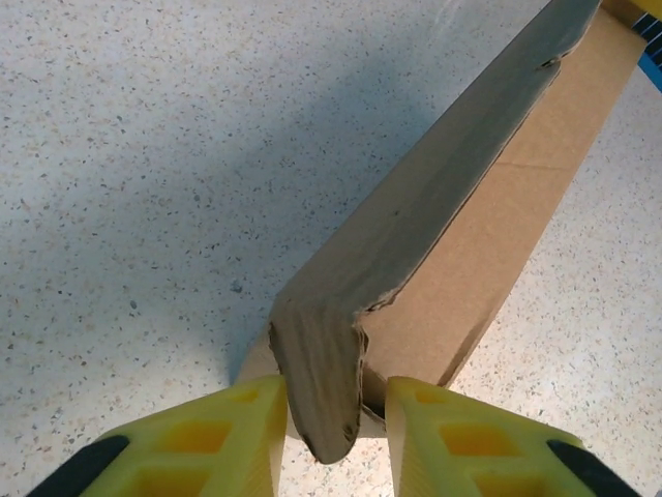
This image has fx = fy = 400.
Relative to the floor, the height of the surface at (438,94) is 0.00 m.
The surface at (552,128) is 0.16 m above the floor.
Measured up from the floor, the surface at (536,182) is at 0.16 m.
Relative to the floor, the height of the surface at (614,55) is 0.16 m.
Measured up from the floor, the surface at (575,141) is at 0.16 m.
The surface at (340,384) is 0.17 m above the floor.
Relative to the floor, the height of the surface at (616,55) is 0.16 m.
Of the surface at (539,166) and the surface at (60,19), the surface at (539,166) is higher.
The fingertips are 0.17 m off the floor.
